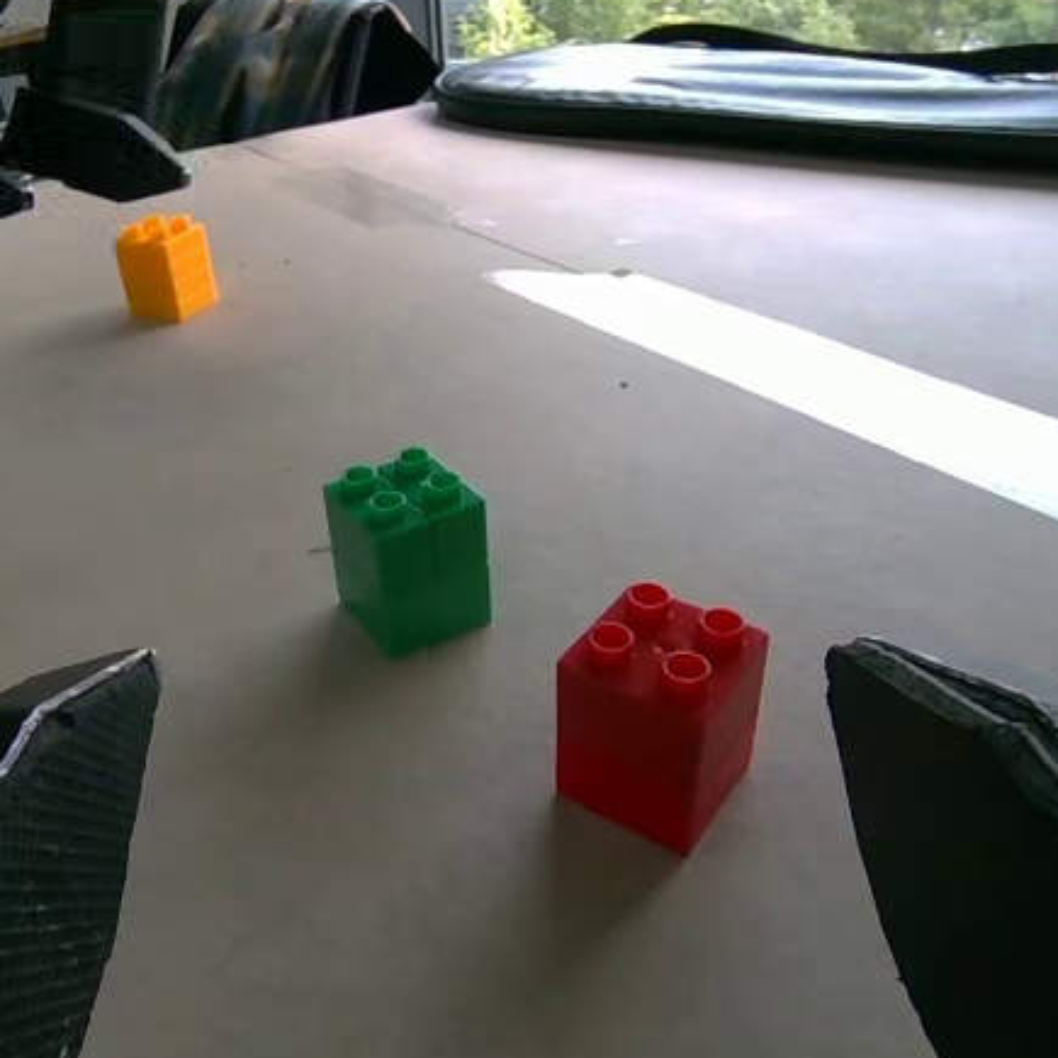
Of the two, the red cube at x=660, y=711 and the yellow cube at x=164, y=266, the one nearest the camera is the red cube.
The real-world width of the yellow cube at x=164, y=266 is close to 43 mm.
